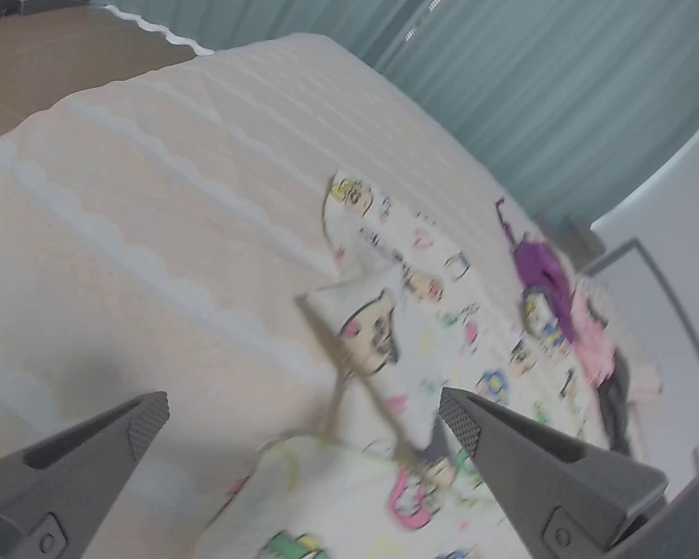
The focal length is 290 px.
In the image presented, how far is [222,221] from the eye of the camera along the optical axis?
0.533ft

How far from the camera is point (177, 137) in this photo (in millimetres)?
171

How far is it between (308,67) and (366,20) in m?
0.94

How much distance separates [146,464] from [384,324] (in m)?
0.13

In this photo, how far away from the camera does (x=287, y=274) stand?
0.17m

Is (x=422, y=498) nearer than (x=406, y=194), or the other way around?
(x=422, y=498)

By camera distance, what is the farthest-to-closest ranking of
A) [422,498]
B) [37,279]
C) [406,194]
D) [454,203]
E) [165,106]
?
[454,203] > [406,194] > [165,106] > [422,498] > [37,279]

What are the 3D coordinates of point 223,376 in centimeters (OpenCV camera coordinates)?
(-5.5, 4.4, 11.9)

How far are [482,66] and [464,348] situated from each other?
57.38 inches

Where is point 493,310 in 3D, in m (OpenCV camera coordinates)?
(0.157, 0.035, 0.305)

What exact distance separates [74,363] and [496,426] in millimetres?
141

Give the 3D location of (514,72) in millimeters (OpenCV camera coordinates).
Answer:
(833, -957, 1112)

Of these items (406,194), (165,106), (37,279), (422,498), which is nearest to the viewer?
(37,279)

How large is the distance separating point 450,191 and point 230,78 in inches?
16.36

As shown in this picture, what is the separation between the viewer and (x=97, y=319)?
0.09 metres

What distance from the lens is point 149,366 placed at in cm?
9.9

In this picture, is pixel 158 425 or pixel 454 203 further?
pixel 454 203

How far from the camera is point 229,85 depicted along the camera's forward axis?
0.26 m

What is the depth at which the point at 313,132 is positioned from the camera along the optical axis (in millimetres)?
305

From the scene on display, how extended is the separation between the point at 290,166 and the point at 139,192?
0.14 metres

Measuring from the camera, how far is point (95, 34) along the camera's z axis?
714 mm

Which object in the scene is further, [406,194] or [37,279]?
[406,194]

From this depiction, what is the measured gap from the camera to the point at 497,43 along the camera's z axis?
102.3 centimetres
